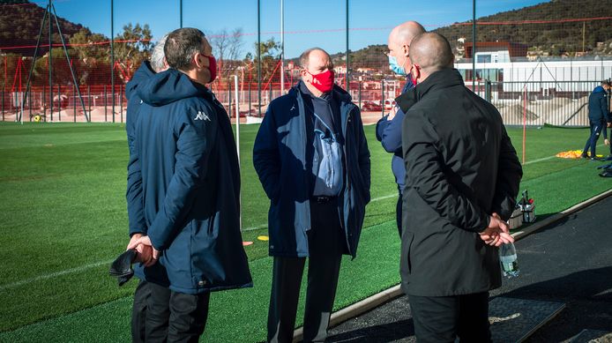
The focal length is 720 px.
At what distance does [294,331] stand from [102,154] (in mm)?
16954

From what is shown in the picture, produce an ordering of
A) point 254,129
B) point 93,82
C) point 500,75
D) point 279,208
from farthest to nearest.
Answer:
point 500,75, point 93,82, point 254,129, point 279,208

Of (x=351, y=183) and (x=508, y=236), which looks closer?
(x=508, y=236)

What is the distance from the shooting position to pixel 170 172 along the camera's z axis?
146 inches

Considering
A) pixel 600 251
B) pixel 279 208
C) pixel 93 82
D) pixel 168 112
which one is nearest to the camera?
pixel 168 112

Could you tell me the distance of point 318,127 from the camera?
15.9ft

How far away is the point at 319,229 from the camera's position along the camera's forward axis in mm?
4816

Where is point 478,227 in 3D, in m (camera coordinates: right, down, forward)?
(0.83, 0.27, 3.49)

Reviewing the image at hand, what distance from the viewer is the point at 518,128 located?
33844 millimetres

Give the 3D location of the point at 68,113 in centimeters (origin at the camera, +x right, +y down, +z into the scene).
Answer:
(-1752, -429, 5331)

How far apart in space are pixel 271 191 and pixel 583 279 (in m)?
3.77

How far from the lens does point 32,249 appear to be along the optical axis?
832 centimetres

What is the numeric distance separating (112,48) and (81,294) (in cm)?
3717

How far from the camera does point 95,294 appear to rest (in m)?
6.37

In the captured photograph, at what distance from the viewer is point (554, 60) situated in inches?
2450

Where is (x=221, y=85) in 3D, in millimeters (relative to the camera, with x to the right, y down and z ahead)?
(-5982, -6138, 51375)

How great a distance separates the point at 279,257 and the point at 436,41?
6.25 ft

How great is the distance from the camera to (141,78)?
14.3ft

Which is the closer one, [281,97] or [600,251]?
[281,97]

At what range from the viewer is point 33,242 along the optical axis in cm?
866

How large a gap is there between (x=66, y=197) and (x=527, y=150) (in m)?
14.4

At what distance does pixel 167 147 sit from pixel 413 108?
1249mm

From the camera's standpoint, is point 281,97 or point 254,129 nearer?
point 281,97
